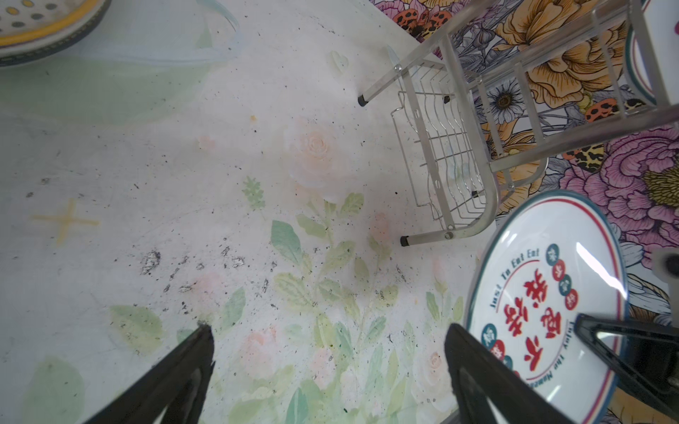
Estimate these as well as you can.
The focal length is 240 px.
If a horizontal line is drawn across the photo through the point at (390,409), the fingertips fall above it.
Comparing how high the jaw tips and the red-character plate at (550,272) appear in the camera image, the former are lower.
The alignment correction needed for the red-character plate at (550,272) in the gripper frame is 189mm to the right and 52mm down.
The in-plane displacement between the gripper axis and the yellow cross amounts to 190mm to the left and 1mm up.
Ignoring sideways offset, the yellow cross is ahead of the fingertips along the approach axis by 90mm.
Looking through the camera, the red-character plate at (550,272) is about 203mm away.
